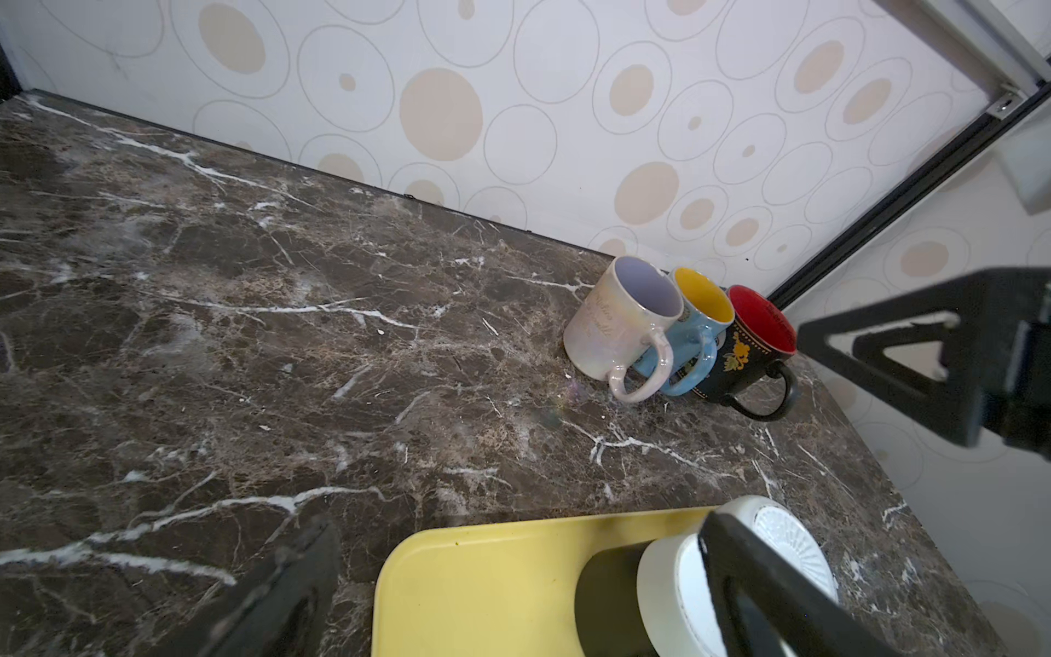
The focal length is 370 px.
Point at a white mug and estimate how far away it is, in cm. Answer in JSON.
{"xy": [633, 304], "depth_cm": 35.4}
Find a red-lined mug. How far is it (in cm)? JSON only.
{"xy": [757, 347], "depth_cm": 42.4}
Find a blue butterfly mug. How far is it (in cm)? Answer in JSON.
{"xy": [709, 297], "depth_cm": 45.1}
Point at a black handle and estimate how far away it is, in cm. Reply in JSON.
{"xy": [779, 370], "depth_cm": 42.2}
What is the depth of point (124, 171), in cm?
35.5
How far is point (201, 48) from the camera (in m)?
0.393
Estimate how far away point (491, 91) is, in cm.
46.4
